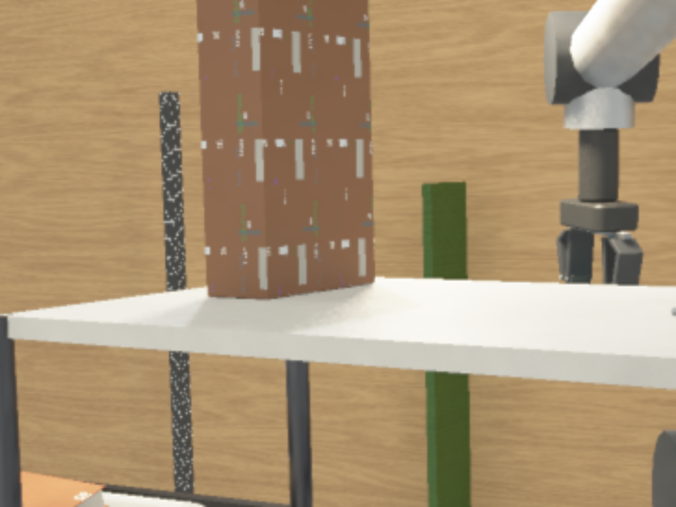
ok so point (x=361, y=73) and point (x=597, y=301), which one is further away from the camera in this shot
Point (x=361, y=73) is farther.

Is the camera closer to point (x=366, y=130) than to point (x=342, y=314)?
no

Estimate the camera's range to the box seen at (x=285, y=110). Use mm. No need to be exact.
It's roughly 634 mm from the lens.

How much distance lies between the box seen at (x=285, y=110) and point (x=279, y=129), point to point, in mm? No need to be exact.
~10 mm

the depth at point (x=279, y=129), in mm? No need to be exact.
It's roughly 631 mm from the lens.

